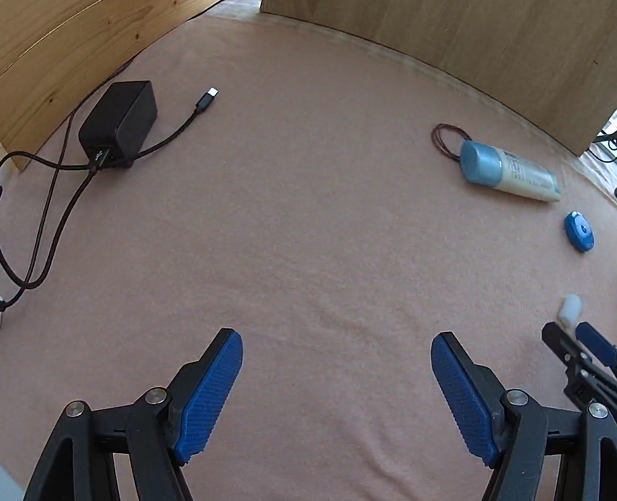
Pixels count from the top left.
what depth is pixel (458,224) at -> It's about 22.5 centimeters away.
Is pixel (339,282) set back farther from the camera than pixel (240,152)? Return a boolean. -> false
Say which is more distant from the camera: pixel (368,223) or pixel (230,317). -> That's pixel (368,223).
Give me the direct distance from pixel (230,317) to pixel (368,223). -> Estimated: 11.1 centimeters.
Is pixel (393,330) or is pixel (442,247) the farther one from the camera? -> The farther one is pixel (442,247).
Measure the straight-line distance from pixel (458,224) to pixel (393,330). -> Around 10.6 centimeters, point to point.
